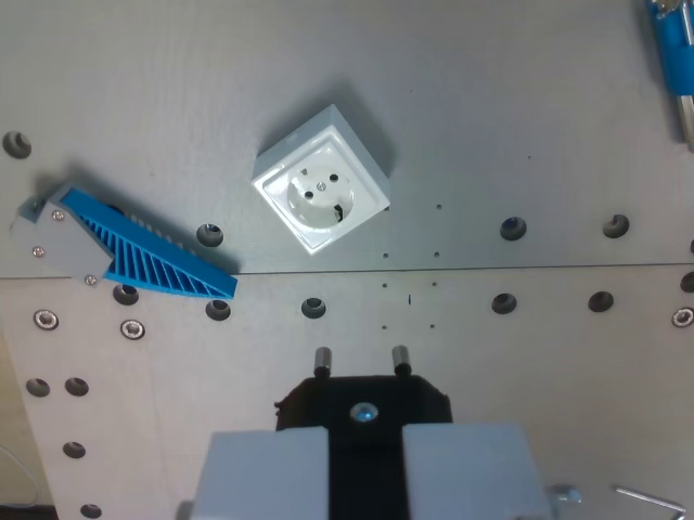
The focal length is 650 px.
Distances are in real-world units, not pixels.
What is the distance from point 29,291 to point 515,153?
34.9 cm

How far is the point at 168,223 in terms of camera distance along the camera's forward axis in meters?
0.45

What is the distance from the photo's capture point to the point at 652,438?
543mm

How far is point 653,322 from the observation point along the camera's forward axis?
0.49 m

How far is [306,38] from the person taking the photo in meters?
0.40

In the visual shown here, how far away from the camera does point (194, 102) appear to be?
0.41 meters

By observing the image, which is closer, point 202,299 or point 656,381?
point 202,299

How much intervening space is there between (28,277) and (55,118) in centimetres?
12.1

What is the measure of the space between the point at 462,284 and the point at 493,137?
0.11m

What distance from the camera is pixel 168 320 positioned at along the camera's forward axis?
488 millimetres

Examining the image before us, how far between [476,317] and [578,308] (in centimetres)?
7.4

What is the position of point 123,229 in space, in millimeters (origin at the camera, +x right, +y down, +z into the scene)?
(-137, -26, 425)

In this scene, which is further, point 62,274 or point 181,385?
point 181,385

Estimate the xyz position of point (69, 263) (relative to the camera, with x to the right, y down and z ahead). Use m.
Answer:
(-0.169, -0.004, 0.423)

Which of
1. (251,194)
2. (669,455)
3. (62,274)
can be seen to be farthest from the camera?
(669,455)

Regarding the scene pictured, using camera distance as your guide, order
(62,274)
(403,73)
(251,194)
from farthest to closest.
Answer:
(62,274), (251,194), (403,73)

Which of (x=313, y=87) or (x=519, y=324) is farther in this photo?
(x=519, y=324)

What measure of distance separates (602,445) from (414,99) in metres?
0.33

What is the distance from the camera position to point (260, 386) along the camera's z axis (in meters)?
0.51

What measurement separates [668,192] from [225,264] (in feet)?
0.99

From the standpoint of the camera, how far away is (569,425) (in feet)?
1.76

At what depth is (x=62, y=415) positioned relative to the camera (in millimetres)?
532

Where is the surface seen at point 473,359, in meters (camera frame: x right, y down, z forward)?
(0.101, 0.068, 0.505)
